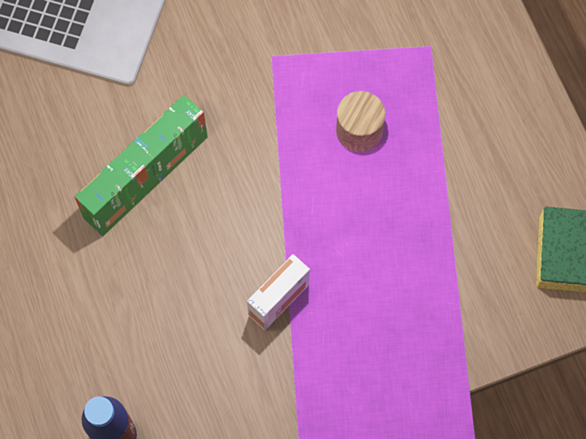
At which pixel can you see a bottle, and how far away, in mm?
(107, 419), 1489 mm

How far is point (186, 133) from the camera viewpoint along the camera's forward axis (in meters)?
1.68

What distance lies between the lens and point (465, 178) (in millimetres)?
1737

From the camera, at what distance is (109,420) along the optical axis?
1493 mm

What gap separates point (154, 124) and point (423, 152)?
337mm

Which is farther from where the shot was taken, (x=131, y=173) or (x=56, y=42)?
(x=56, y=42)

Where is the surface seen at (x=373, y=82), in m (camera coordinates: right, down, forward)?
(0.102, -0.174, 1.777)

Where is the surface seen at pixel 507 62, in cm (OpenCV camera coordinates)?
(27.4, -20.0, 178.8)

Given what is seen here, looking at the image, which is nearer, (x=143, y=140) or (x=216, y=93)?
(x=143, y=140)

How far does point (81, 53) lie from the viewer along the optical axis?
1.78 m

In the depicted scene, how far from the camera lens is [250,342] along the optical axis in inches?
65.74

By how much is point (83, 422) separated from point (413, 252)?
452 millimetres

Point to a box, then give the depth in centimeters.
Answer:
(278, 292), 161.8 centimeters

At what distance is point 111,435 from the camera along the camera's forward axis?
1523mm

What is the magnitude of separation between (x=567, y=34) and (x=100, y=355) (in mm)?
1354

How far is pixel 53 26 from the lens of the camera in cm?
179.1

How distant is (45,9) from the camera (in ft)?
5.90

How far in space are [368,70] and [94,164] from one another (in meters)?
0.36
